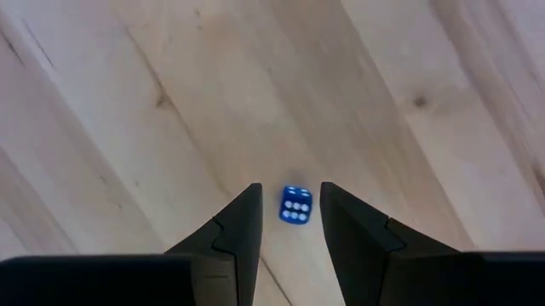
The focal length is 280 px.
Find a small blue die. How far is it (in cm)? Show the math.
Location: (295, 206)
Endpoints: (293, 224), (299, 188)
Size in the image = √((299 - 293)² + (224 - 188)²) = 36 px
True size ≈ 1.6 cm
Distance = focal length · true size / size in the image = 280 · 1.6 / 36 = 12.4 cm
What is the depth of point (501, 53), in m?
0.119
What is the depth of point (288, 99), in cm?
12.9
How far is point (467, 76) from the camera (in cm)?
12.1
